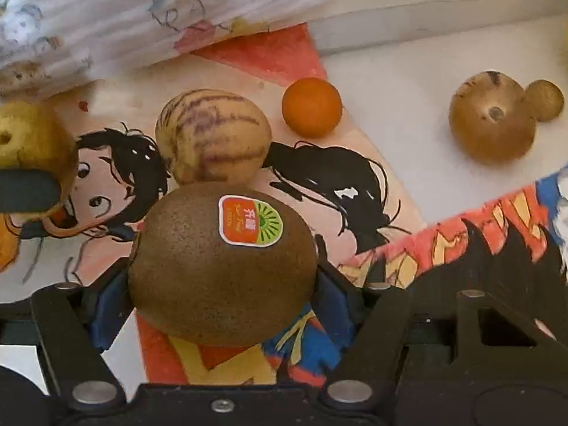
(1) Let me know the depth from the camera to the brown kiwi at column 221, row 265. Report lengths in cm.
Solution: About 11.6 centimeters.
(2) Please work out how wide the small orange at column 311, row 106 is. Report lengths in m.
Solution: Around 0.033 meters across.
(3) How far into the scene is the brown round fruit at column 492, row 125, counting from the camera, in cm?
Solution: Depth: 18.9 centimeters.
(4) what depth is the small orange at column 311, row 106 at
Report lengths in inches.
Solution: 8.8 inches or so.
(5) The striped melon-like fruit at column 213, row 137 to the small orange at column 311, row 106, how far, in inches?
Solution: Estimated: 2.5 inches.
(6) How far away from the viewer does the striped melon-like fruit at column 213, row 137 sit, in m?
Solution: Estimated at 0.190 meters.
